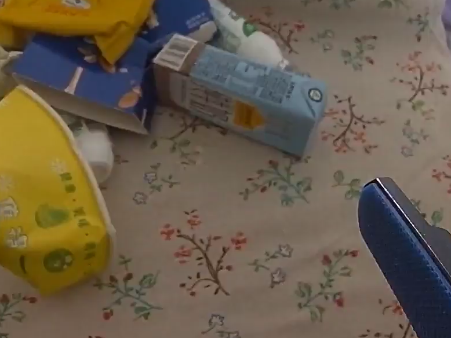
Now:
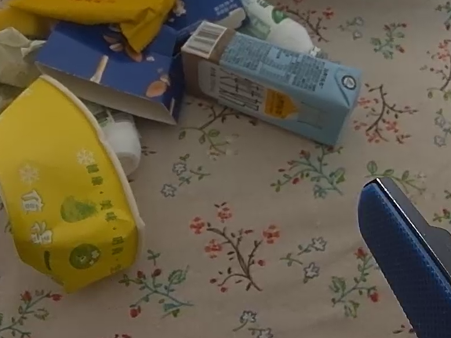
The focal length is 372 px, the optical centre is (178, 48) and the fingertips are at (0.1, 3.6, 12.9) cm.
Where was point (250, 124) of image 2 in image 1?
[220, 134]
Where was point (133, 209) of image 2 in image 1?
[105, 216]
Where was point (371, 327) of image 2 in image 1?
[336, 331]
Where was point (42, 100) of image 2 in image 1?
[18, 110]
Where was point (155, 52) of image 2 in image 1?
[128, 64]
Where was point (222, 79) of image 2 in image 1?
[192, 91]
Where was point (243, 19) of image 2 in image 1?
[214, 32]
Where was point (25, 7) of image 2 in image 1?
[3, 19]
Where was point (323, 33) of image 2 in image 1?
[293, 45]
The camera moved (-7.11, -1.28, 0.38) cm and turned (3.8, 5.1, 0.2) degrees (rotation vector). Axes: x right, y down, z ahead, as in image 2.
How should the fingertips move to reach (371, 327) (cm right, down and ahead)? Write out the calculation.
Match in image 1: (336, 331)
Lens distortion: too large to triangulate
Depth by eye ≈ 16.3 cm
Right of the camera ≈ 12.3 cm
Down from the camera ≈ 17.8 cm
Offset = (right, down, depth) - fingertips = (12.3, 17.8, 16.3) - (0.1, 3.6, 12.9) = (12.2, 14.2, 3.4) cm
Between the fingers? no
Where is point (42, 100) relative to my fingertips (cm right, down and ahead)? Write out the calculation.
Match in image 1: (18, 110)
Lens distortion: too large to triangulate
Depth by eye ≈ 24.1 cm
Right of the camera ≈ -9.3 cm
Down from the camera ≈ 3.6 cm
Offset = (right, down, depth) - fingertips = (-9.3, 3.6, 24.1) - (0.1, 3.6, 12.9) = (-9.4, 0.0, 11.2) cm
Between the fingers? no
